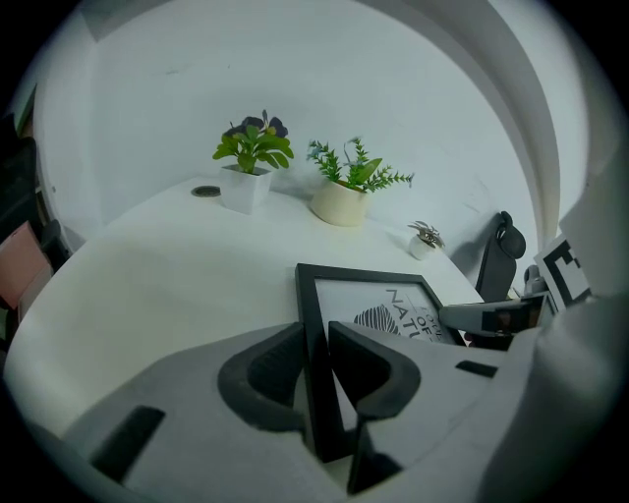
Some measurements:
1. Let me know the depth of the spot at (447, 303). No need to be exact.
Roughly 0.21 m
2. depth of the spot at (243, 293)
No need to be exact.
Roughly 0.12 m
3. Quick one: depth of the spot at (195, 200)? No need to be exact.
Roughly 0.21 m
4. From where this photo was taken, how far away is the spot at (341, 251)? No need to be exact.
Roughly 0.23 m
